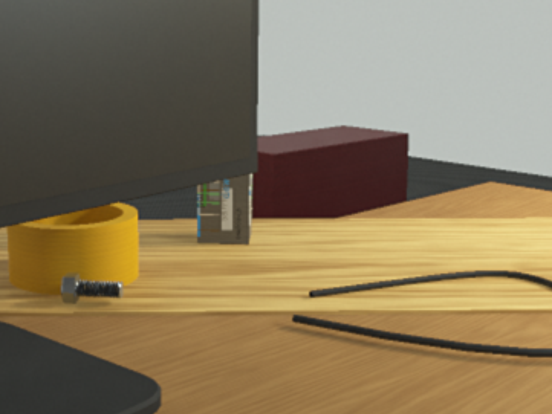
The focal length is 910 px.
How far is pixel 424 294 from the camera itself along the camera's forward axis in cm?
65.6

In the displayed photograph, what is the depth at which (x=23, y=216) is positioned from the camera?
471mm

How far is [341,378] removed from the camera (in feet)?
1.682

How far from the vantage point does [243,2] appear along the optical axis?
0.589m

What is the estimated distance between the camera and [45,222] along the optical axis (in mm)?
697

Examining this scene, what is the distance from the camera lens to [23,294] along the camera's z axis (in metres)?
0.632

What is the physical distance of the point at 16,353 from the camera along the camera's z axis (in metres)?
0.506

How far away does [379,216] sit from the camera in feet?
2.969
